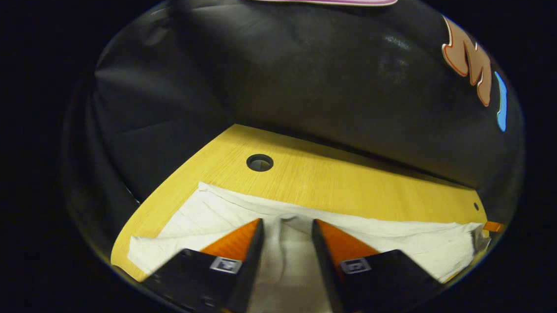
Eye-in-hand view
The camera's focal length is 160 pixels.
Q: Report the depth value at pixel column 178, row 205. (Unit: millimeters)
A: roughly 215 mm
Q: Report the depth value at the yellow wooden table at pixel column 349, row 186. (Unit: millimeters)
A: roughly 291 mm
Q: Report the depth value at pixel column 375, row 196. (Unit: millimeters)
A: roughly 269 mm
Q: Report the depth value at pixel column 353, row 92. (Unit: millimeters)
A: roughly 222 mm
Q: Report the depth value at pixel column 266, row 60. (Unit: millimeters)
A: roughly 221 mm
